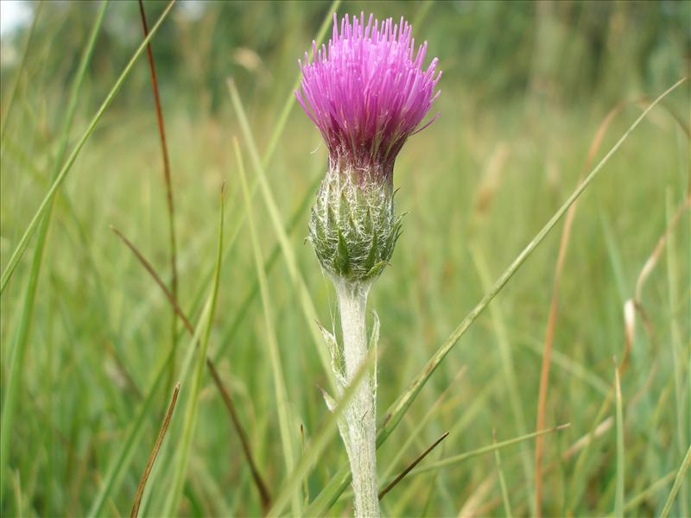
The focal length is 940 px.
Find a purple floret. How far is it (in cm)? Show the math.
Pixel: (368, 91)
Endpoints: (361, 167), (373, 17)
Span in pixels = sqrt((373 - 361)^2 + (167 - 17)^2) = 150 px
Real span ≈ 2.1 cm
Depth = focal length * real span / span in pixels = 940 * 2.1 / 150 = 13.2 cm
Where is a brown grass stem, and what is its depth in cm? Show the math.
Pixel: (212, 370)
Endpoints: (110, 225), (269, 505)
Span in pixels = sqrt((269 - 110)^2 + (505 - 225)^2) = 322 px
Real span ≈ 5.3 cm
Depth = focal length * real span / span in pixels = 940 * 5.3 / 322 = 15.5 cm
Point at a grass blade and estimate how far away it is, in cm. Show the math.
Pixel: (282, 238)
Endpoints: (231, 80), (334, 391)
Span in pixels = sqrt((334 - 231)^2 + (391 - 80)^2) = 328 px
Real span ≈ 5.3 cm
Depth = focal length * real span / span in pixels = 940 * 5.3 / 328 = 15.2 cm
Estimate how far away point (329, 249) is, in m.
0.131
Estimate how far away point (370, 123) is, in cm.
13.0
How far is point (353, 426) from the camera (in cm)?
12.5
